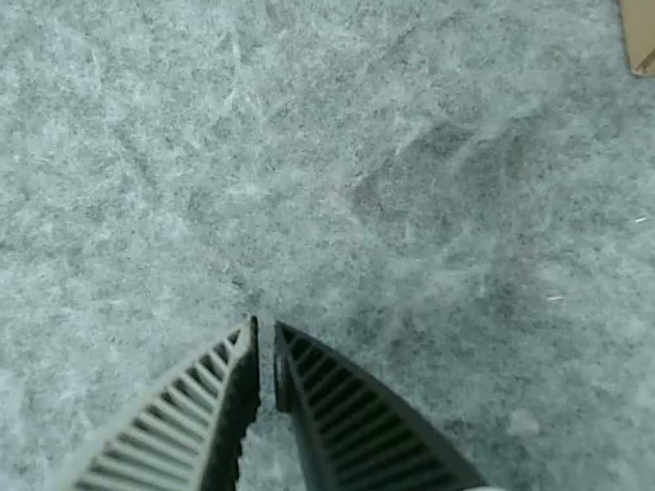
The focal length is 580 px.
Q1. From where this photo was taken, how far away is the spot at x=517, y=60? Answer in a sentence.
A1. The scene depth at the spot at x=517, y=60 is 16.4 centimetres.

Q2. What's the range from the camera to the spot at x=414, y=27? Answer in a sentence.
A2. The spot at x=414, y=27 appears at a camera distance of 16.7 centimetres.

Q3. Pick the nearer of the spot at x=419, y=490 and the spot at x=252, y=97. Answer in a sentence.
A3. Between the spot at x=419, y=490 and the spot at x=252, y=97, the lens is nearest to the spot at x=419, y=490.

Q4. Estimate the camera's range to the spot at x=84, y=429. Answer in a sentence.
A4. In camera coordinates, the spot at x=84, y=429 has a depth of 14.4 centimetres.

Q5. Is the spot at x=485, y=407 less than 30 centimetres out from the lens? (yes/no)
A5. yes

